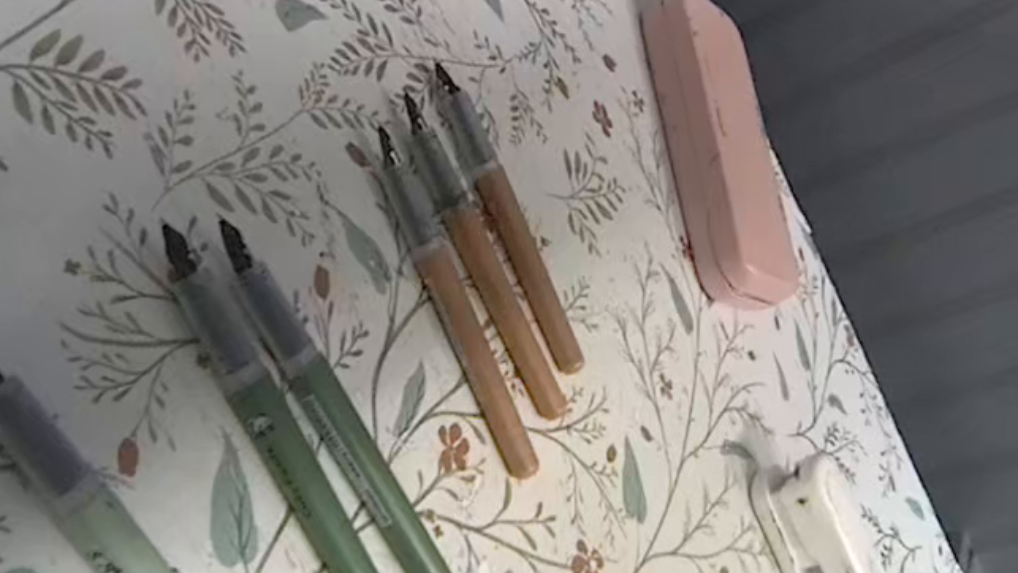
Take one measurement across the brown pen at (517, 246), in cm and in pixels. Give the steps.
Real size ≈ 12.1 cm
Edge pixels: (435, 64), (574, 373)
Size in the image = sqrt((574 - 435)^2 + (373 - 64)^2) = 339 px
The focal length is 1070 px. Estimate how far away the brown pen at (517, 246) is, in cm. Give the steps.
Depth = focal length * real size / size in the image = 1070 * 12.1 / 339 = 38.2 cm
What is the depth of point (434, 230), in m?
0.361
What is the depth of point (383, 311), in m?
0.340
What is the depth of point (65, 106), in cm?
26.8
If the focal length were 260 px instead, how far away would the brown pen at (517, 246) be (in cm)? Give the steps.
Depth = focal length * real size / size in the image = 260 * 12.1 / 339 = 9.3 cm
